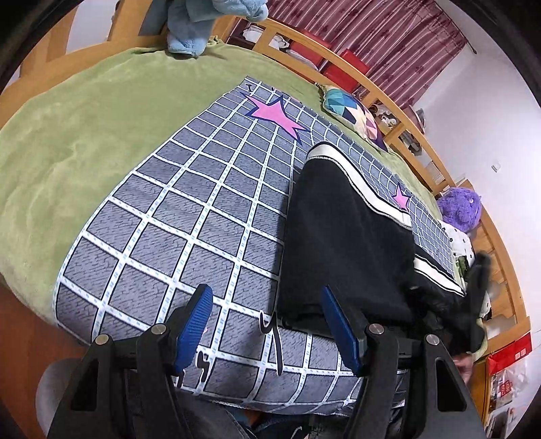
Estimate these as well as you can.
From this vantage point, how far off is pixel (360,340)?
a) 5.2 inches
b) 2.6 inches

b

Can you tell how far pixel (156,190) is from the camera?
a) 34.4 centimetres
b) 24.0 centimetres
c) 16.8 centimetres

c

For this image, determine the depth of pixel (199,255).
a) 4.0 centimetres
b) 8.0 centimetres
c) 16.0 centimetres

c

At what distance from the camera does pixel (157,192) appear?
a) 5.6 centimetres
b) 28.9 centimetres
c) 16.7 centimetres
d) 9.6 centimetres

c

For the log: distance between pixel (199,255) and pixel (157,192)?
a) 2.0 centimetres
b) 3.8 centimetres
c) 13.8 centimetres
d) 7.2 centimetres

d

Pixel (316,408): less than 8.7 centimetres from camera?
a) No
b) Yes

a

